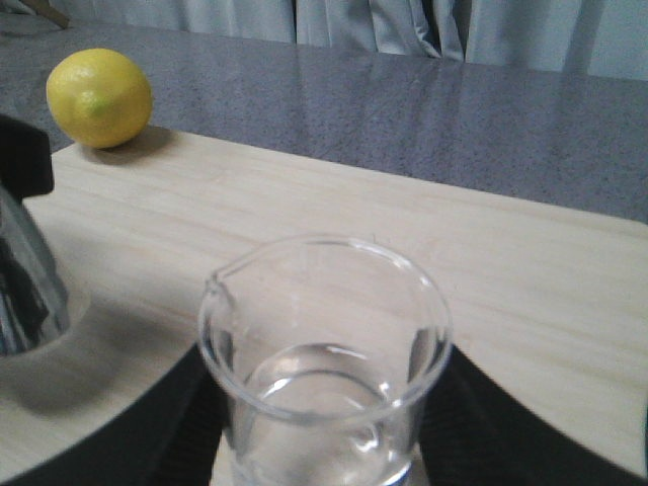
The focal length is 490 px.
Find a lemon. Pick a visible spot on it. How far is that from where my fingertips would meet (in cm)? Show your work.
Where the fingertips would meet: at (330, 366), depth ≈ 11.7 cm
Lemon: at (99, 98), depth ≈ 31.0 cm
Ahead = object depth - fingertip depth = 31.0 - 11.7 = 19.3 cm
Right of the fingertips ≈ -14.2 cm
Down from the fingertips ≈ -11.5 cm
Total distance = sqrt(ahead^2 + right^2 + down^2) = sqrt(19.3^2 + (-14.2)^2 + (-11.5)^2) = 26.6 cm
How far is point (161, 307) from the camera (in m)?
0.216
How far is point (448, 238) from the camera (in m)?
0.253
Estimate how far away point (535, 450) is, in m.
0.070
